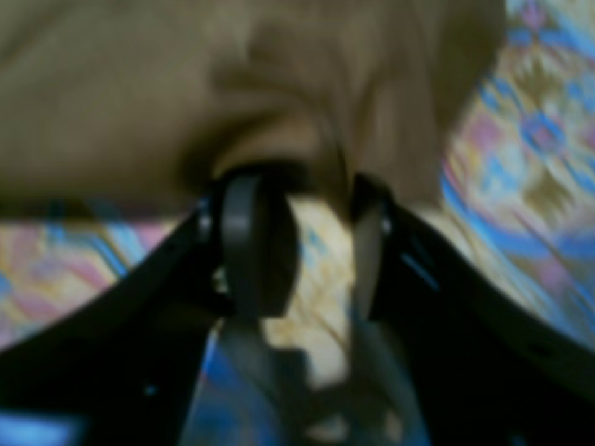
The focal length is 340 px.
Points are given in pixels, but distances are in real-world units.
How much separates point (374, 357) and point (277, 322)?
34 mm

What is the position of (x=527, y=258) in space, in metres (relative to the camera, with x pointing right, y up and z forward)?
(0.082, -0.013, 0.118)

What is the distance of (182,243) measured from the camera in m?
0.082

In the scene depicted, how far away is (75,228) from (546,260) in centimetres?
16.0

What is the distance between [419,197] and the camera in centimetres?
11.3

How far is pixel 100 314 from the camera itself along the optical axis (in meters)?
0.061

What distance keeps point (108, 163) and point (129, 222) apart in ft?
0.067

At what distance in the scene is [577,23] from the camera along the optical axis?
0.438 feet

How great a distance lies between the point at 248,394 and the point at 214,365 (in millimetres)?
15

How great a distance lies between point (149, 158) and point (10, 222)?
51 millimetres

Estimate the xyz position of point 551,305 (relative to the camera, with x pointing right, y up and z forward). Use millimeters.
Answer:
(89, -29, 115)

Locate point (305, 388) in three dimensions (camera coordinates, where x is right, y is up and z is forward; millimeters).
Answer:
(3, -55, 111)

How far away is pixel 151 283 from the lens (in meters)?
0.070

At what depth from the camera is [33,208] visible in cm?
11.0

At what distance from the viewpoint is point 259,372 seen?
4.40 inches

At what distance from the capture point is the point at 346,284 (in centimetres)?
11.5

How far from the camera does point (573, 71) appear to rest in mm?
130

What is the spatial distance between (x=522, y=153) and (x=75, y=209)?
0.514 ft
